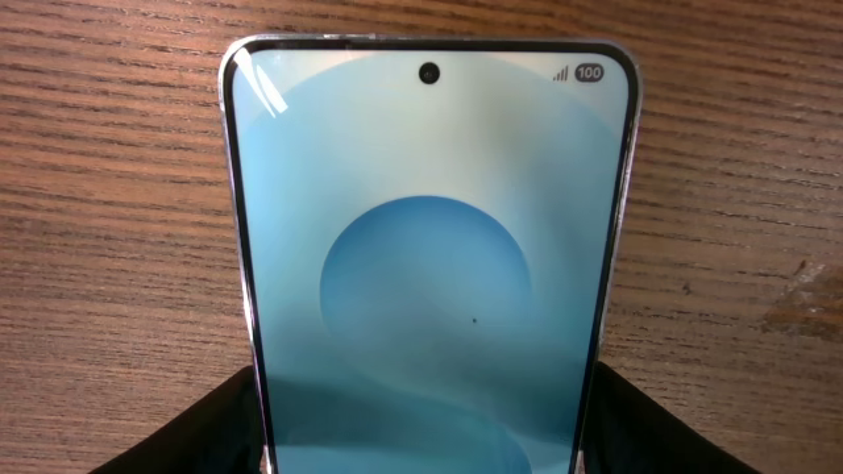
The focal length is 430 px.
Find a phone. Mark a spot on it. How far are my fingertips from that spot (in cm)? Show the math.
Where the fingertips would meet: at (418, 389), depth ~ 9.5 cm
Phone: at (431, 150), depth ~ 7.0 cm
Forward = object depth - fingertip depth = 7.0 - 9.5 = -2.5 cm
Right of the fingertips ~ 0.2 cm
Down from the fingertips ~ -4.8 cm
Straight-line distance = sqrt(forward**2 + right**2 + down**2) = sqrt((-2.5)**2 + 0.2**2 + (-4.8)**2) = 5.4 cm
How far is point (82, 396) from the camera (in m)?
0.101
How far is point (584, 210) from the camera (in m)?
0.074
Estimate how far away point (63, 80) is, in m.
0.079
